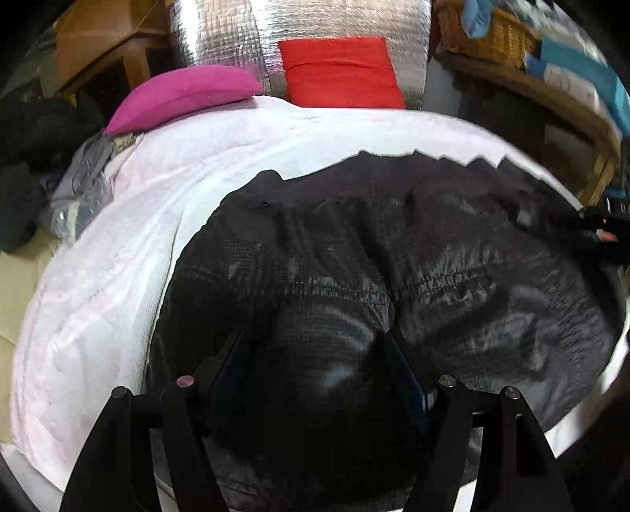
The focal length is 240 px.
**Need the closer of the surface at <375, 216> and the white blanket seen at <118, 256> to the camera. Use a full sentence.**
Comparing how far the surface at <375, 216> and the white blanket seen at <118, 256> are from the camera, the nearer is the surface at <375, 216>.

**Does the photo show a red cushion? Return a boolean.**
True

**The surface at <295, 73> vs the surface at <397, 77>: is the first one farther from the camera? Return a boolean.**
False

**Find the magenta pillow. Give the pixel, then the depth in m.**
<184, 94>, 0.363 m

